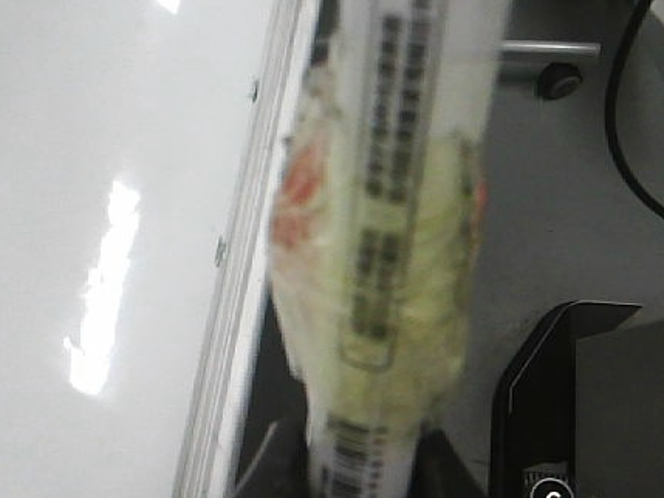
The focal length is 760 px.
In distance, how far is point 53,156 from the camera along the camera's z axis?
255 millimetres

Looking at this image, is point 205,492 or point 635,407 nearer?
point 205,492

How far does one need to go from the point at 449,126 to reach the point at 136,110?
22.7 cm

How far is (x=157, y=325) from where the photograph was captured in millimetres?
260

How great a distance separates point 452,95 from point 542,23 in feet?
4.592

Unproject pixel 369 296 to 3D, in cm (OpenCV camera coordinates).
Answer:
(0.4, 0.5, 7.3)

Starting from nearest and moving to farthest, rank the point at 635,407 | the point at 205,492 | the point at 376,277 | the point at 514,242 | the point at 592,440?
the point at 376,277 < the point at 205,492 < the point at 635,407 < the point at 592,440 < the point at 514,242

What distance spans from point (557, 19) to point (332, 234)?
4.621 feet

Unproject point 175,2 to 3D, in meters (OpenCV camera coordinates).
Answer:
(-0.059, -0.093, 0.294)

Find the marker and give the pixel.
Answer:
[379, 327]

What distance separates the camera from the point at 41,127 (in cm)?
25.6

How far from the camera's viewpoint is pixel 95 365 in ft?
0.811

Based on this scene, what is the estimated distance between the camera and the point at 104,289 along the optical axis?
0.254 metres

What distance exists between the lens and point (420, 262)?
71 mm

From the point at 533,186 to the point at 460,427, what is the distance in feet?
1.400

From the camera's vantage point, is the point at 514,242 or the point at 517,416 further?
the point at 514,242

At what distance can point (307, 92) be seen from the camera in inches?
3.25

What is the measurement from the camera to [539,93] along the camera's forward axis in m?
1.336
